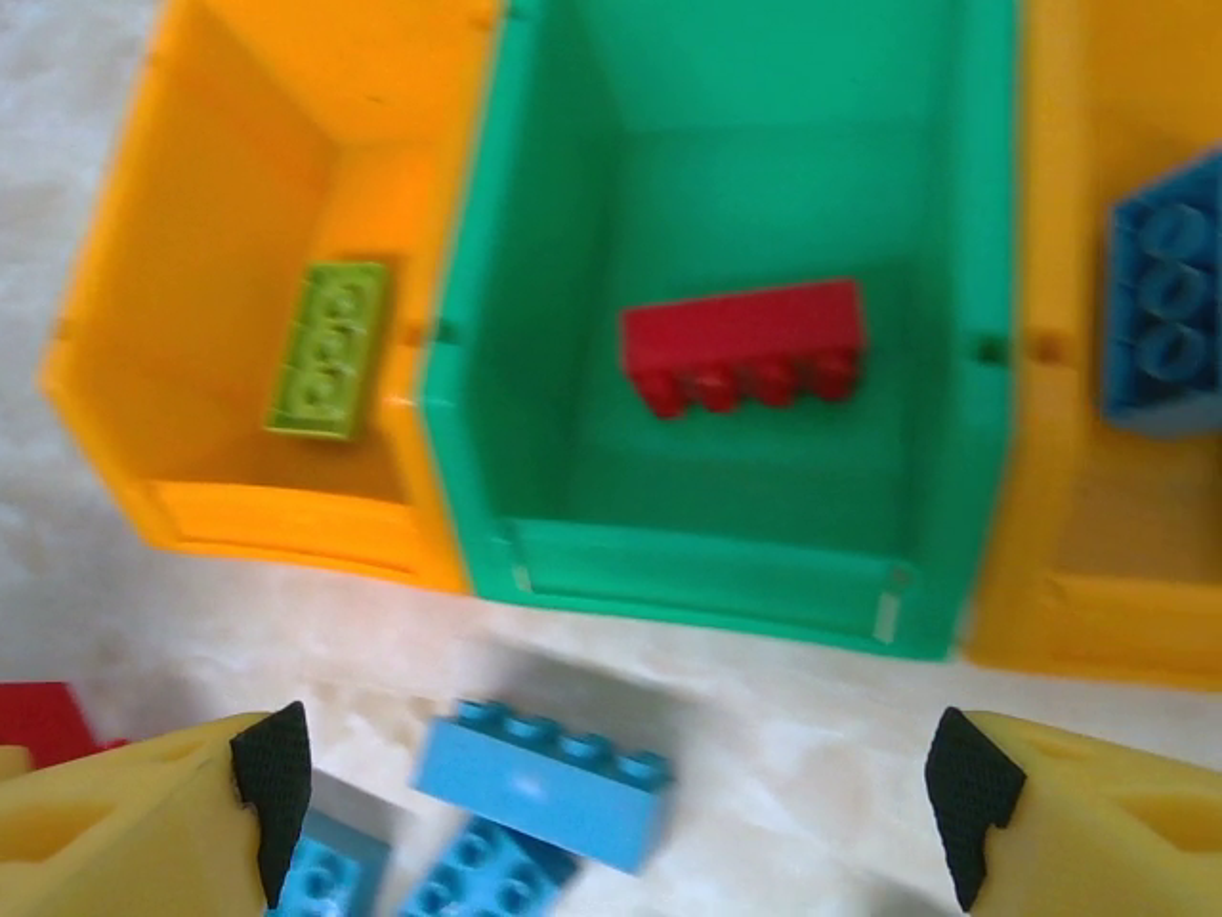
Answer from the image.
The image puts the red brick located at 745,344 at a depth of 20 cm.
Along its longest axis, the lime brick located at 329,348 measures 7 cm.
Measured in 3D, the distance from the blue brick located at 1165,287 to the red brick located at 745,344 is 10 cm.
